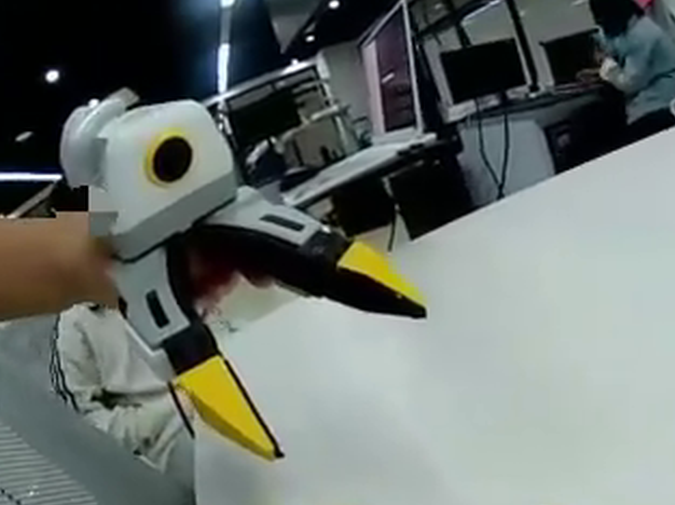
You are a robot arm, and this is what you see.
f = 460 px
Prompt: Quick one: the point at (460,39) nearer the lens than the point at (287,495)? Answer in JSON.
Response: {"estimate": false}

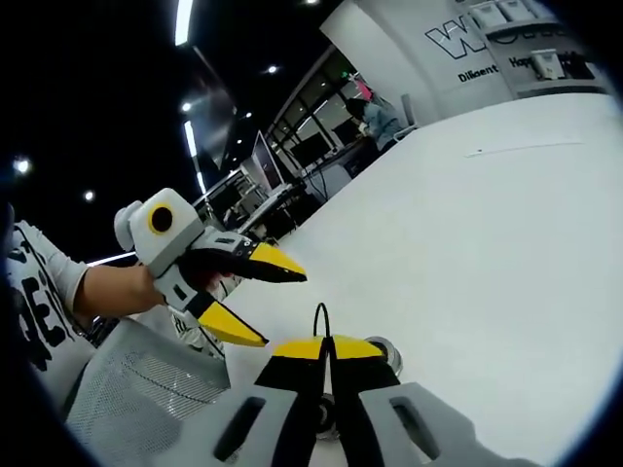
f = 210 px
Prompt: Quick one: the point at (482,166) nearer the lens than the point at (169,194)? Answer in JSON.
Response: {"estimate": false}

